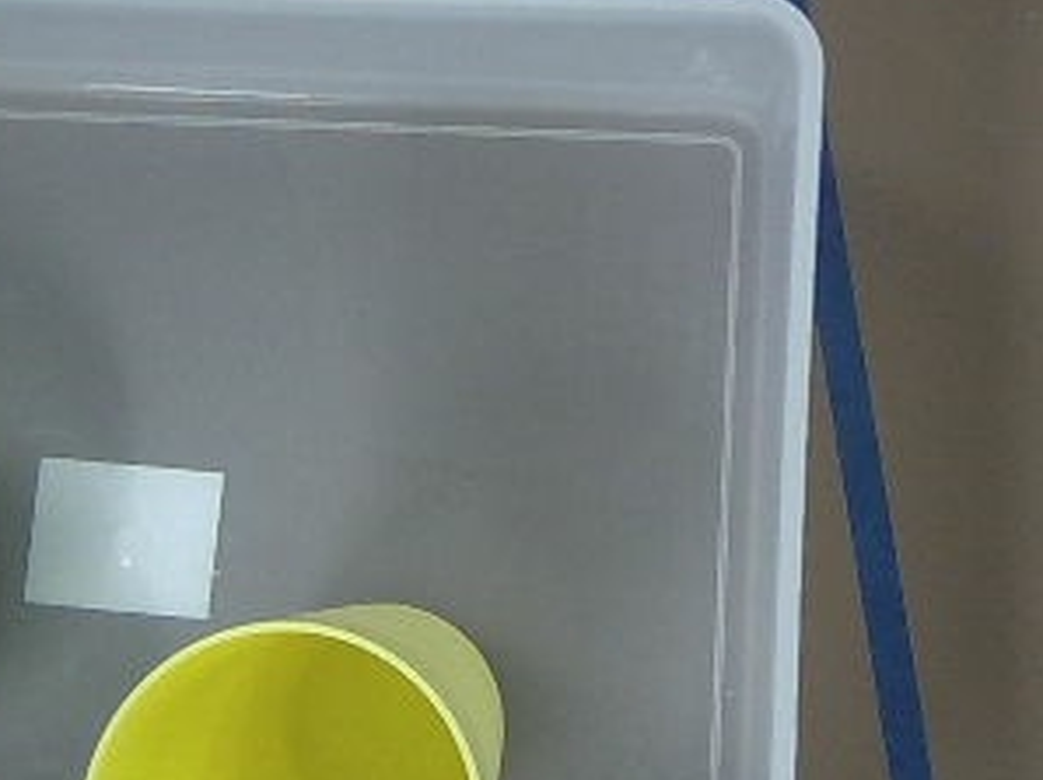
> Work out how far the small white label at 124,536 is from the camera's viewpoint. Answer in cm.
40 centimeters.
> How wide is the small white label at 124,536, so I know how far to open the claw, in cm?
4 centimeters.
